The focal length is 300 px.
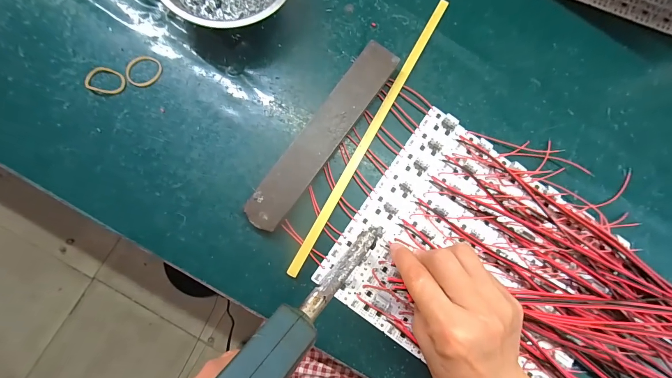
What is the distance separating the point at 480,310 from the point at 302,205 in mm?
164

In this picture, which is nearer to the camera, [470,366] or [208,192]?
[470,366]

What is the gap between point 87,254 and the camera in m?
0.92

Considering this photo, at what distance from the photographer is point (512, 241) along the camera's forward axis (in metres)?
0.28

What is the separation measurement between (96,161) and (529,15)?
454mm

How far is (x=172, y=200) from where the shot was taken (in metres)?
0.27

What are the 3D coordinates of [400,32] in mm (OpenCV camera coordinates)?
(66, -160, 307)

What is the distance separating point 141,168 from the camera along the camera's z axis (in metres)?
0.27

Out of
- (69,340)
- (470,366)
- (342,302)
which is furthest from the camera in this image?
(69,340)

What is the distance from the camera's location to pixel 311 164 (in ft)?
0.86

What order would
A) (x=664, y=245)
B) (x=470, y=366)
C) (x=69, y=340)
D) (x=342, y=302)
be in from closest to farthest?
1. (x=470, y=366)
2. (x=342, y=302)
3. (x=664, y=245)
4. (x=69, y=340)

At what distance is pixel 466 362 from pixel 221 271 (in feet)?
0.66

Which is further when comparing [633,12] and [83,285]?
[83,285]

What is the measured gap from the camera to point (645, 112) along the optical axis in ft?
1.04

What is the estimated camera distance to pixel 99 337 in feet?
2.90

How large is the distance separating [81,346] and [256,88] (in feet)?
3.46

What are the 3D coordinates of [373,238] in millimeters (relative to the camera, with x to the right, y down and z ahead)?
(28, 37, 227)

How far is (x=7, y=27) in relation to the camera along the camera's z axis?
10.82 inches

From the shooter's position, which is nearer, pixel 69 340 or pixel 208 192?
pixel 208 192

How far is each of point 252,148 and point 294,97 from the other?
64mm

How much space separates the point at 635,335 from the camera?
27.3 cm

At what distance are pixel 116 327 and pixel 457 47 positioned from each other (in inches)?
44.43

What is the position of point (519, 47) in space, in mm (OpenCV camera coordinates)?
(193, -148, 314)
